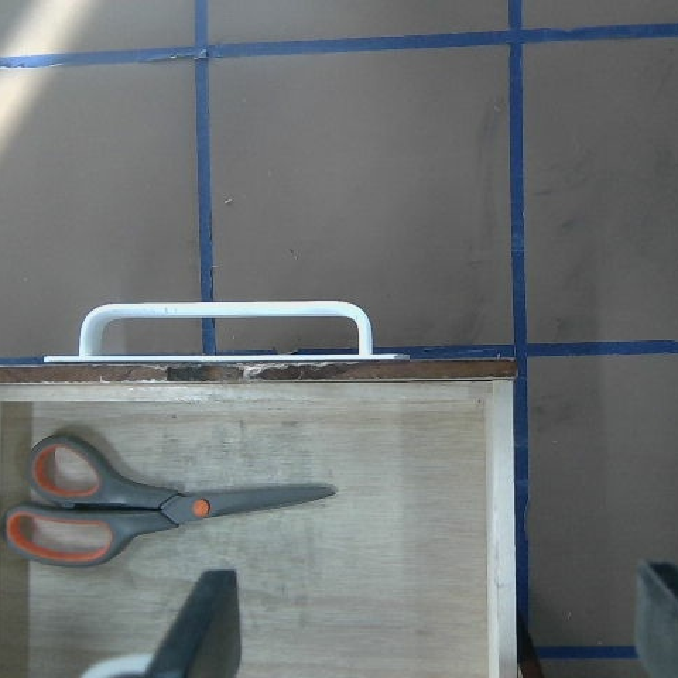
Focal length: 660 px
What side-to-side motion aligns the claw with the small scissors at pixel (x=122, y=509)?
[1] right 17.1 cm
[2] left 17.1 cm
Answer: 2
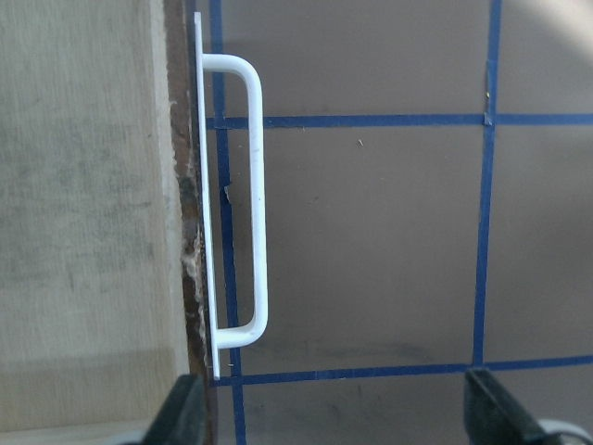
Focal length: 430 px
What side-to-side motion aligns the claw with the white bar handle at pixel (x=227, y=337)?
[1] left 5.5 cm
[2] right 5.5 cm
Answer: 1
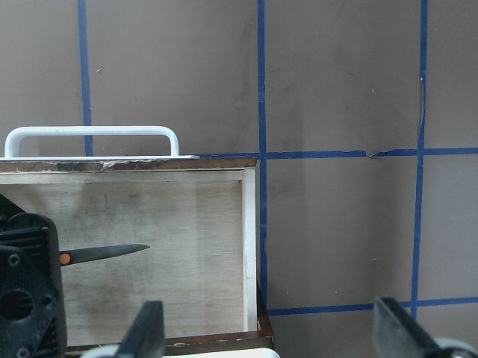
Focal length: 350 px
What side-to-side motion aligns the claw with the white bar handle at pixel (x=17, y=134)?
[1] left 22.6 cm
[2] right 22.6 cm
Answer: 1
